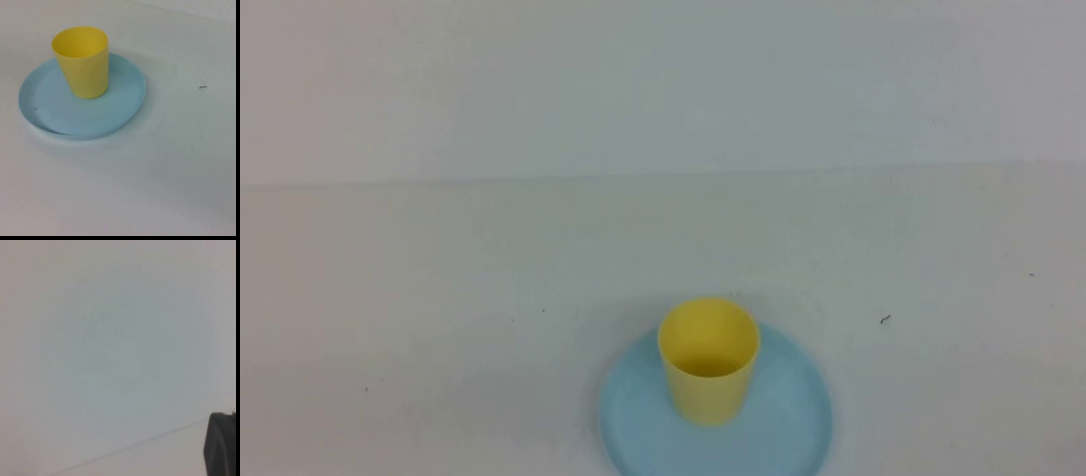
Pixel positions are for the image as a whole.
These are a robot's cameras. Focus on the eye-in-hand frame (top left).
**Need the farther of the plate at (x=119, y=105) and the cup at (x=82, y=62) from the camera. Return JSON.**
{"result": "plate"}

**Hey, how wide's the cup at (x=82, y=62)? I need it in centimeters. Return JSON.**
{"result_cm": 6.8}

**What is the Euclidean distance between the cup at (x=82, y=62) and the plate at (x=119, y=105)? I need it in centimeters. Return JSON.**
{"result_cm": 9.1}

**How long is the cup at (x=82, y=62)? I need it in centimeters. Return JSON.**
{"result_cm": 10.1}

